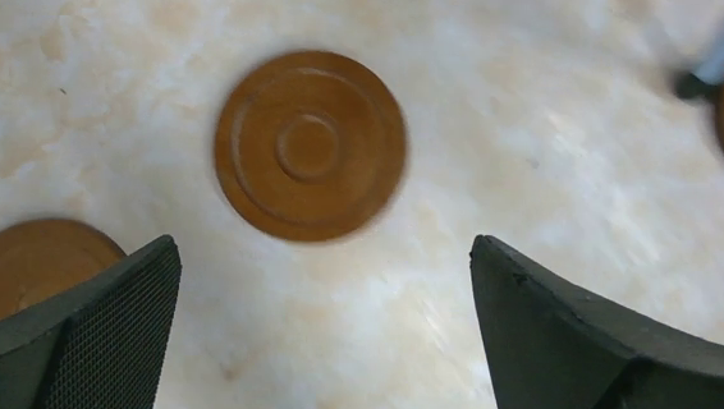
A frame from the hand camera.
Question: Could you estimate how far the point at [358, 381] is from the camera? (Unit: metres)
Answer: 0.33 metres

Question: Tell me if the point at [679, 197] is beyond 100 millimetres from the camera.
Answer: Yes

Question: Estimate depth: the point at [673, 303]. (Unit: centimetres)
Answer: 33 centimetres

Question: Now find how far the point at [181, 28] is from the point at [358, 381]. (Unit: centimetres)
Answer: 23 centimetres

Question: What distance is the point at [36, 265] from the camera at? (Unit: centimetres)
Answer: 31 centimetres

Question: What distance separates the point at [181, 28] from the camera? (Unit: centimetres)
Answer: 31 centimetres

